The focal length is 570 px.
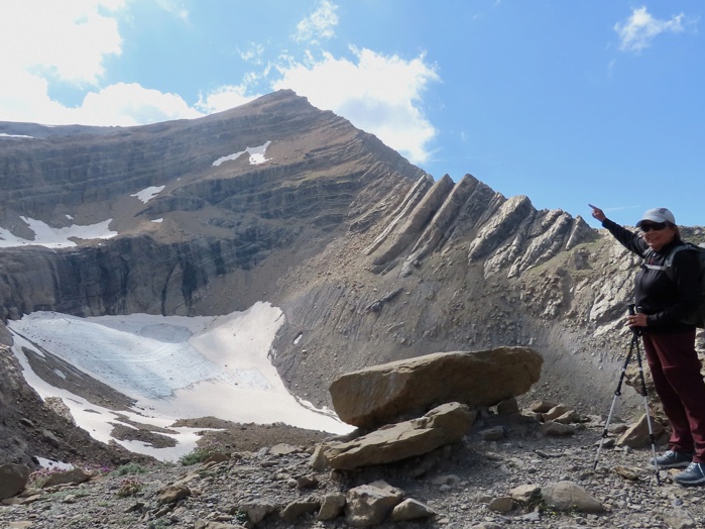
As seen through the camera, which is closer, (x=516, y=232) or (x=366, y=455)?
(x=366, y=455)

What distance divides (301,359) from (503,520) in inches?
2095

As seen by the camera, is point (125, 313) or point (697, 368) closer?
point (697, 368)

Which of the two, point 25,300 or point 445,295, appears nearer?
point 445,295

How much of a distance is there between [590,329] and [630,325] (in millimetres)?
41406

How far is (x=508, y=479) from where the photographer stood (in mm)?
6186

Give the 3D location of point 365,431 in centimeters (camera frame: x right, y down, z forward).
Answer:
(19, 249, 837)

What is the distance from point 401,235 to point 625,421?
56.4m

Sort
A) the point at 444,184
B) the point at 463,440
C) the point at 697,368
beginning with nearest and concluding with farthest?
the point at 697,368 → the point at 463,440 → the point at 444,184

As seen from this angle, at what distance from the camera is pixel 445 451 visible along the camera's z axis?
267 inches

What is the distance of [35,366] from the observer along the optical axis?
39.6 m

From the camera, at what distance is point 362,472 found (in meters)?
6.56

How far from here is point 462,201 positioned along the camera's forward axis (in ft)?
211

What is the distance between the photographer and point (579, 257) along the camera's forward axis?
51090 mm

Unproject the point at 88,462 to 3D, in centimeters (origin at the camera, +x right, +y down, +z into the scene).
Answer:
(-932, 699, 1924)

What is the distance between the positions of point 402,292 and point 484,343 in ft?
37.6

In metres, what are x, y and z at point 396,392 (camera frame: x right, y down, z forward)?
(0.63, 1.84, 8.14)

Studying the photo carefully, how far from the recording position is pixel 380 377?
27.5 feet

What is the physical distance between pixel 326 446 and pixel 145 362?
5447 centimetres

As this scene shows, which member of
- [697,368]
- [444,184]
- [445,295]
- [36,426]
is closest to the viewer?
[697,368]

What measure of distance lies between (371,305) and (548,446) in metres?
50.4

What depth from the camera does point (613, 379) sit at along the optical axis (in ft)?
132

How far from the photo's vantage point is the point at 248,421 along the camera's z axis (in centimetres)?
4360
